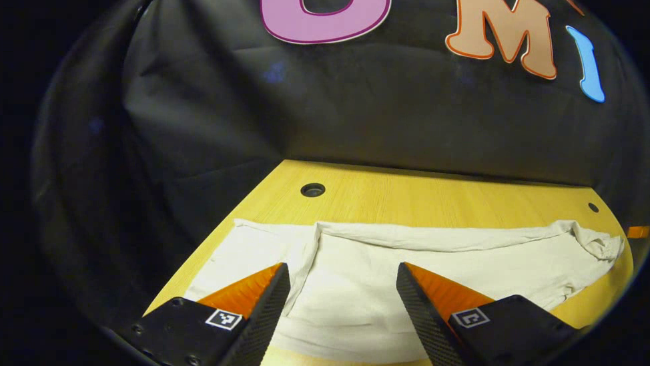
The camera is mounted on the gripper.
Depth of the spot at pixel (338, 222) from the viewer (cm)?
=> ~37.7 centimeters
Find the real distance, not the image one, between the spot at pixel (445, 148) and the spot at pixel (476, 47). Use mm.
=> ~297 millimeters
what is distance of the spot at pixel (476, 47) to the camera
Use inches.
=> ~10.5 inches
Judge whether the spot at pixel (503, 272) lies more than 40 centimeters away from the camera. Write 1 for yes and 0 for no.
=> 0
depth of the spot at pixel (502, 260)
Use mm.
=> ~234 millimeters
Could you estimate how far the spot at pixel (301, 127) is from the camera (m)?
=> ~0.558 meters
